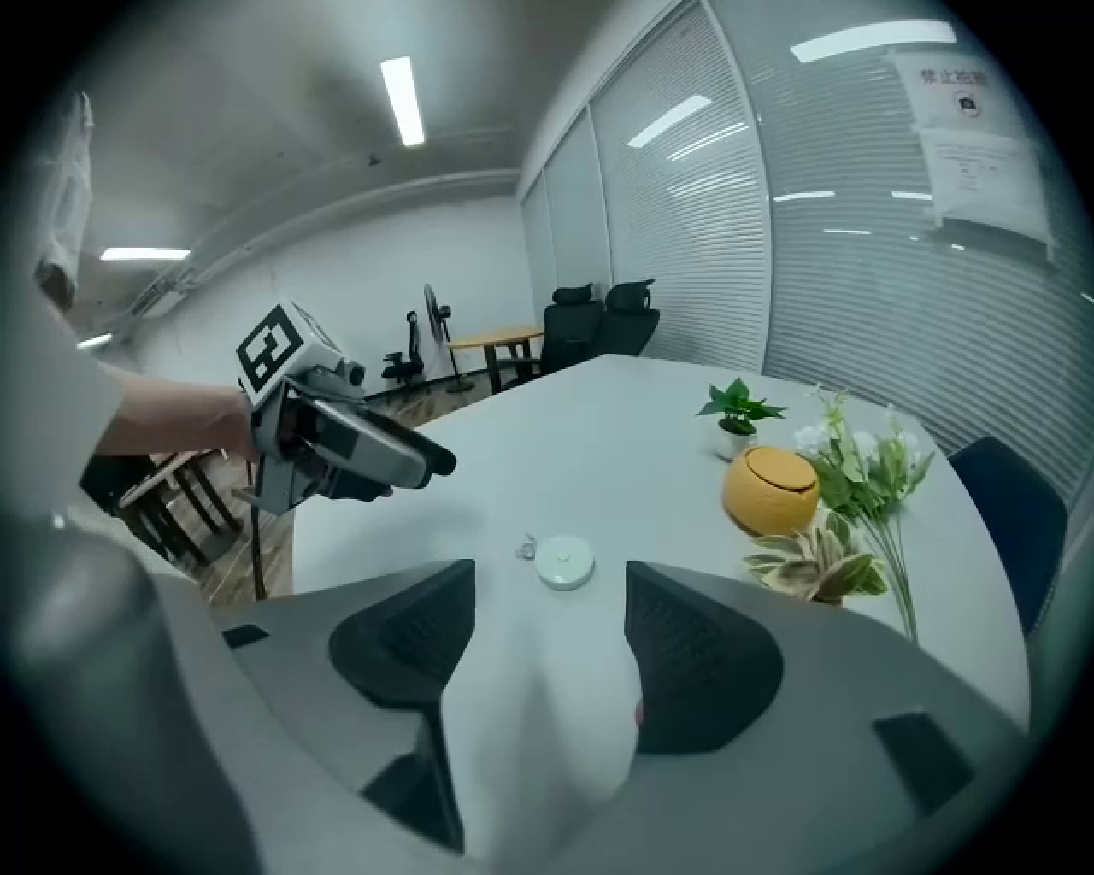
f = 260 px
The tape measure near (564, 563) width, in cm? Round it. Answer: 5
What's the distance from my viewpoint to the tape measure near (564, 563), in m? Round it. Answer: 0.21
